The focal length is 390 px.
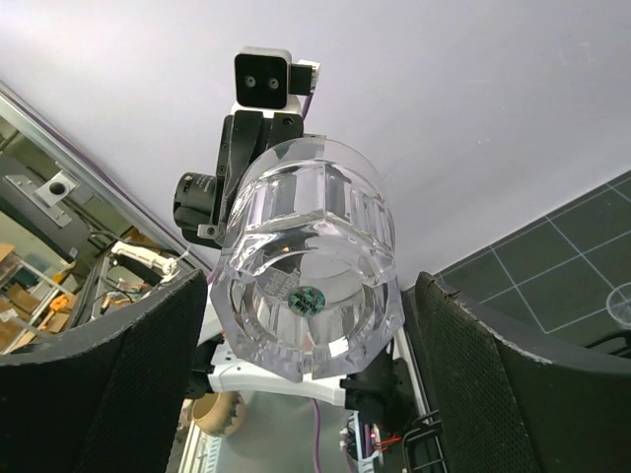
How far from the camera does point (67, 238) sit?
26.10 inches

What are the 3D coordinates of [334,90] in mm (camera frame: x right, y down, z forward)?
(29, -242, 637)

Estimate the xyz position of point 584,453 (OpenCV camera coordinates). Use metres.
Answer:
(0.043, 0.035, 0.061)

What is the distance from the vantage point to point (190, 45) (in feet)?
1.97

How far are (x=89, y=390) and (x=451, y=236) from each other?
785 mm

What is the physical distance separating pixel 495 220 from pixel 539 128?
7.21 inches

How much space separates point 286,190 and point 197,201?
0.23 m

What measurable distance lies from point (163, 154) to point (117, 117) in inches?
3.70

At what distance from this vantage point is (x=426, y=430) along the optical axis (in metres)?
0.56

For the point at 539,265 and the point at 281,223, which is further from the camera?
the point at 539,265

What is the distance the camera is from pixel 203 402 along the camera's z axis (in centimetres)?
82.6

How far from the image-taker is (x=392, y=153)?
2.280ft

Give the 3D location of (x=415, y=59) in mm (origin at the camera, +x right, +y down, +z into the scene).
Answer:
(156, -280, 608)

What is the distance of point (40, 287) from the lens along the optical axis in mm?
3877

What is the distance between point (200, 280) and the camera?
145mm

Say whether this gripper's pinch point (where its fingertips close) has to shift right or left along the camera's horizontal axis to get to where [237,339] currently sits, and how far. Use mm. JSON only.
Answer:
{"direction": "left", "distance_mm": 25}

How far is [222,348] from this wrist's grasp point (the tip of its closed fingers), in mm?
465

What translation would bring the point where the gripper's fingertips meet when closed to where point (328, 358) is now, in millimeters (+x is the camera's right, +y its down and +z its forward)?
(7, 24, -16)

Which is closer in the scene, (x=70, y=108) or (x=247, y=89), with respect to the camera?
(x=247, y=89)

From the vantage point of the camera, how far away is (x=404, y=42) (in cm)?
59.5

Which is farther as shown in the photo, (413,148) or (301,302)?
(413,148)

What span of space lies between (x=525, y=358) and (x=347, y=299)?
6.5 cm

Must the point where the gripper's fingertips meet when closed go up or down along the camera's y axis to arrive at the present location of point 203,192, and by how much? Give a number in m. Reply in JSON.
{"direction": "up", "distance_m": 0.058}

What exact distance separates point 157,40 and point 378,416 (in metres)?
0.65

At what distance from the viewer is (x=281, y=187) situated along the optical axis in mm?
139

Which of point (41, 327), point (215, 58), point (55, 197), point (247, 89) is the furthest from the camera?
point (41, 327)

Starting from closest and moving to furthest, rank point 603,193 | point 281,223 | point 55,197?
1. point 281,223
2. point 603,193
3. point 55,197
